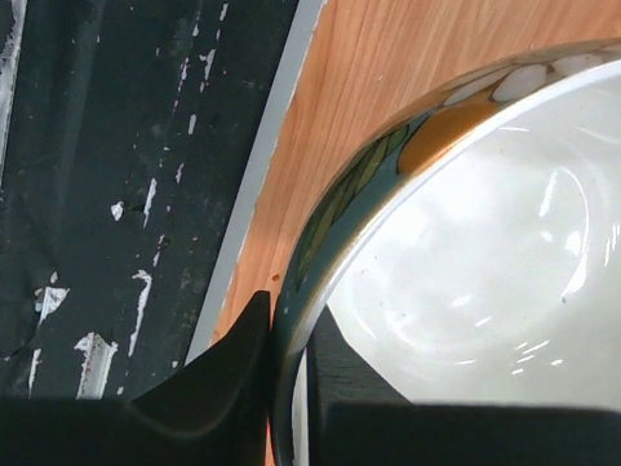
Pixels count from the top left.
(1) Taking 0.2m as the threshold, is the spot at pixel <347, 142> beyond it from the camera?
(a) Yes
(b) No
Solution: a
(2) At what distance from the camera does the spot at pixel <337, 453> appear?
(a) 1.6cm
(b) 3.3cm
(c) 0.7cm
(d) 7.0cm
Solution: b
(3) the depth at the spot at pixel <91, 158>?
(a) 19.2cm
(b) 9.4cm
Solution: a
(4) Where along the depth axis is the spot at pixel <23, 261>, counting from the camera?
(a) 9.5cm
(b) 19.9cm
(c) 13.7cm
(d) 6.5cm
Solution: b
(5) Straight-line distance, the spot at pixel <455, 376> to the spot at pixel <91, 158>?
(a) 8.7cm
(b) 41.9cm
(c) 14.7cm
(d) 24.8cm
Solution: c
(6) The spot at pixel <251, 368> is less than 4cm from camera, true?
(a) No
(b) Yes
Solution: a
